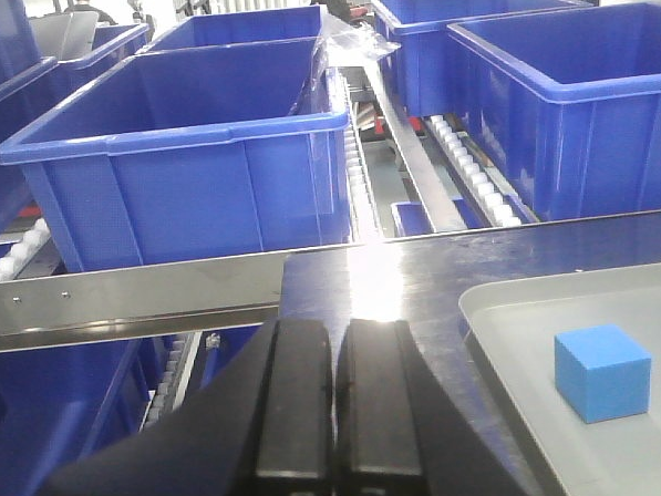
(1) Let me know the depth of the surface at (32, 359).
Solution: 1.112 m.
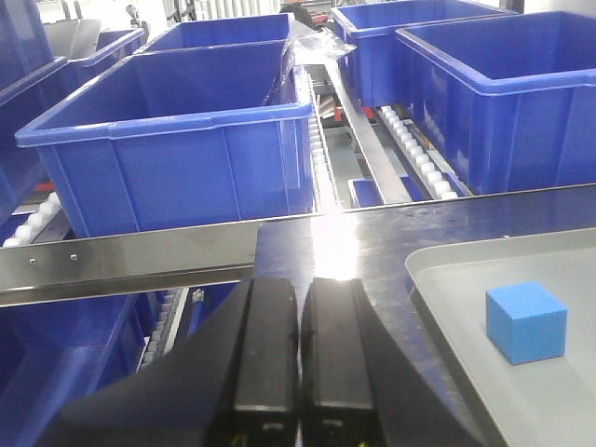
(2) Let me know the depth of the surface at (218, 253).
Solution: 0.642 m.
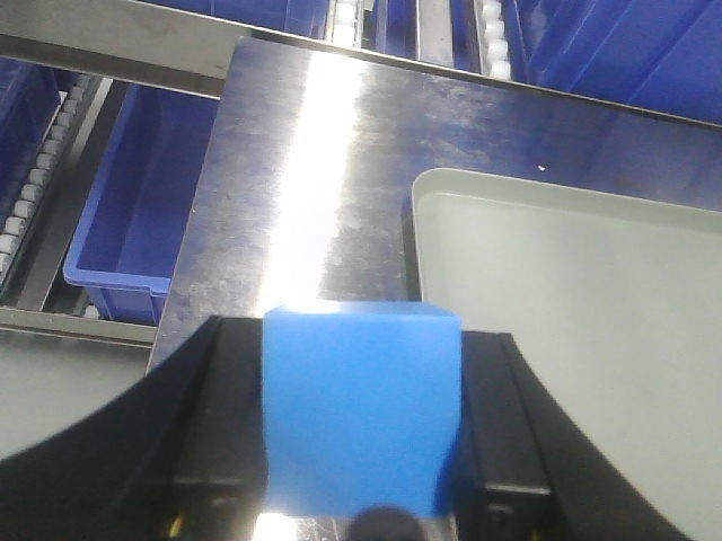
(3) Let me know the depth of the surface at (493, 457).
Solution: 0.081 m.
